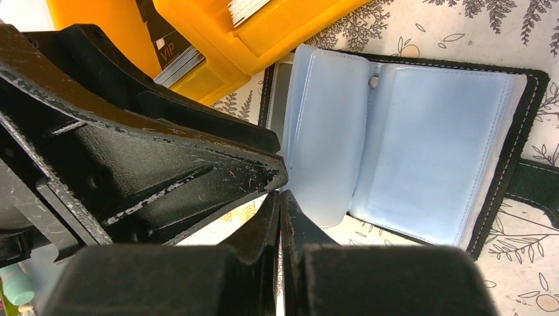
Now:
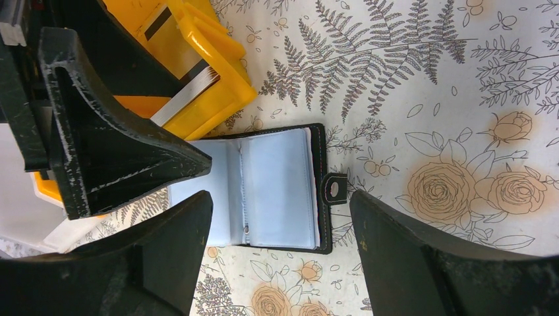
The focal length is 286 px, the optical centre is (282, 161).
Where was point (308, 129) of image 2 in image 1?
[522, 77]
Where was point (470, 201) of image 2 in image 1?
out of view
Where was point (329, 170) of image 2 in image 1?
[530, 151]
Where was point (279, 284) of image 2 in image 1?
hidden
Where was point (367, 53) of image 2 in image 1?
out of view
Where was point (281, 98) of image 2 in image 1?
[470, 14]
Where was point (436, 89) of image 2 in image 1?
out of view
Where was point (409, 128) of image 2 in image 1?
out of view
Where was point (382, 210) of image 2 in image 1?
on the gripper
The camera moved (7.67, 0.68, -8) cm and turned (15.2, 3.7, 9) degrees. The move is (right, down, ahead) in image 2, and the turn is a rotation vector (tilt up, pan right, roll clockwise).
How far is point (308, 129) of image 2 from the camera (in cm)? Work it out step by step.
In image 1: (522, 77)
Lens distortion: small
Without the rotation = (522, 77) rotated by (-15.2, -3.7, -9) degrees = (472, 126)
Parallax in x = 472 - 308 = 164 px
Pixels from centre = 472 - 282 = 190 px
Depth = (focal length * move right - pixels from centre * move ahead) / parallax = (286 * 7.67 - 190 * (-8)) / 164 = (2193.62 - (-1520)) / 164 = 3713.62 / 164 = 22.6 cm
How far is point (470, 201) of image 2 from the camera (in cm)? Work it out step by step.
In image 1: out of view, so can't triangulate
Depth by eye ~ 18.2 cm
